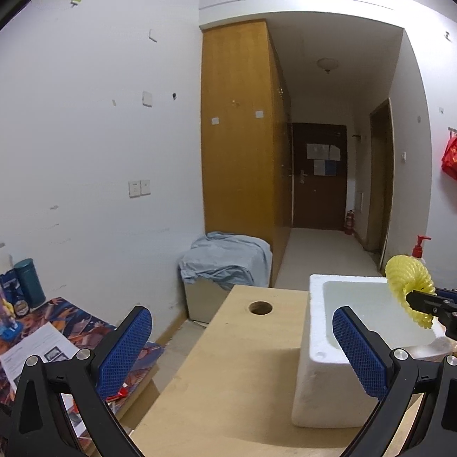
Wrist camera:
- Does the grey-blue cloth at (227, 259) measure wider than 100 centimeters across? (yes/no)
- no
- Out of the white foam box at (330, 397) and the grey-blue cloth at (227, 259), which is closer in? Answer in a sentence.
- I'd say the white foam box.
